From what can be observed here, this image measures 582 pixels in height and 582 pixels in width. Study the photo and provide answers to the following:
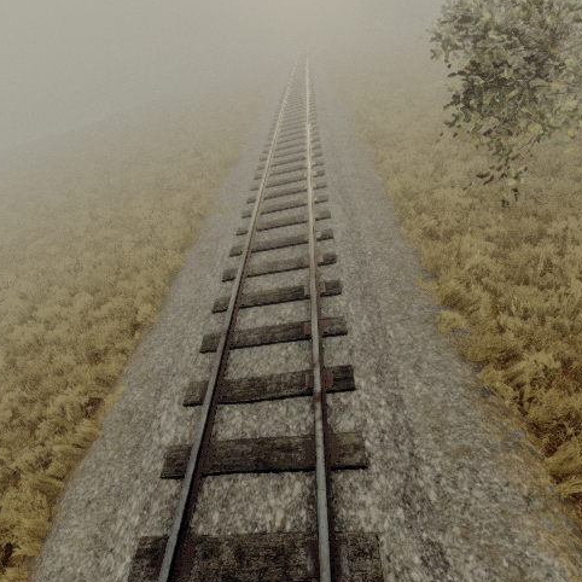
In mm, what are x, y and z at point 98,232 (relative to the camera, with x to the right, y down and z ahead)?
(-7575, -2312, 14429)

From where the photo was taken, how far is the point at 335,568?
3.73 meters

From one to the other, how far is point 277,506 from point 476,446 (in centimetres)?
232

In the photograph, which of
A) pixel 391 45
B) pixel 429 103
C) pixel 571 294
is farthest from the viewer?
pixel 391 45

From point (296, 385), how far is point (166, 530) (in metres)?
2.30

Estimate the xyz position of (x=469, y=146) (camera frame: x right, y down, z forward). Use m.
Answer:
(5.31, -4.38, 11.88)

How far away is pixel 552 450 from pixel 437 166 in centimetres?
947

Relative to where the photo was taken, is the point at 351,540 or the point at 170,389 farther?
the point at 170,389

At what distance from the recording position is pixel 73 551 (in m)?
4.48

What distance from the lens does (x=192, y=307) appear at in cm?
806

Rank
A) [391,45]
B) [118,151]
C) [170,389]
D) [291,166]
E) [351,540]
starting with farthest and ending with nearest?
[391,45]
[118,151]
[291,166]
[170,389]
[351,540]

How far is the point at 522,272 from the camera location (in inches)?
286

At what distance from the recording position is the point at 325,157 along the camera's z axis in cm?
1384

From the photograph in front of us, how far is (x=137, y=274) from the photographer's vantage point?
1078 cm

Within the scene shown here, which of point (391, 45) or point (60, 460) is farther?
point (391, 45)

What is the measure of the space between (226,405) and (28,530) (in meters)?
2.84

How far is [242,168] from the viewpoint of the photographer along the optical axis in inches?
618

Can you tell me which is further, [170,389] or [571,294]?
[571,294]

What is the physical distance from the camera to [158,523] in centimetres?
441

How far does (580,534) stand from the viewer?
410 cm

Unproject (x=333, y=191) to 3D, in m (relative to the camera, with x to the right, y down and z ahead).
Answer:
(1.20, -2.90, 11.13)
